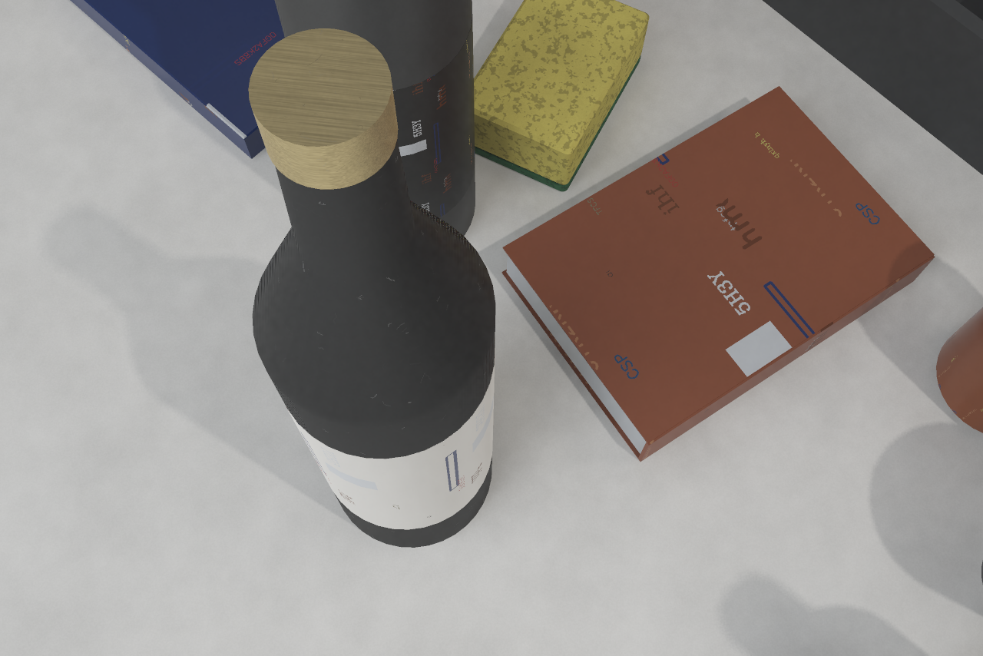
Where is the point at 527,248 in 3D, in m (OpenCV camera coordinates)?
(0.018, -0.039, 0.508)

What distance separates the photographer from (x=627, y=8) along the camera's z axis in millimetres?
552

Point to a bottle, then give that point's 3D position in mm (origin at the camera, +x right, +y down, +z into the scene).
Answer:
[371, 300], at (-32, -7, 273)

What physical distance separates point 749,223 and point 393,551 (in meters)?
0.236

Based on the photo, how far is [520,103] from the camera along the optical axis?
1.733 feet

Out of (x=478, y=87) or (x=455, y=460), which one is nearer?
(x=455, y=460)

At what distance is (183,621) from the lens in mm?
465

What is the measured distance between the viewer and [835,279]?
1.647ft

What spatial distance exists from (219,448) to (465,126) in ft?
0.636

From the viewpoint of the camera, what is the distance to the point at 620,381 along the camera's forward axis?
1.577 ft

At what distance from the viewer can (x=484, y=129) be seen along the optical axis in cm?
53.6

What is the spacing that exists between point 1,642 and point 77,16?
35.0 cm

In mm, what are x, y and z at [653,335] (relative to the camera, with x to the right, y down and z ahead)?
(77, 3, 490)

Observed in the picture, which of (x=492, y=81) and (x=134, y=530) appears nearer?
(x=134, y=530)

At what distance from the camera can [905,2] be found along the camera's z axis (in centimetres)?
52.4

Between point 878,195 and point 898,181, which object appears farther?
point 898,181

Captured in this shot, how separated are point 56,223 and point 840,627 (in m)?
0.439

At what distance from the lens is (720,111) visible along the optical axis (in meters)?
0.574

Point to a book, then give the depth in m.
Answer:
(712, 269), 0.504 m
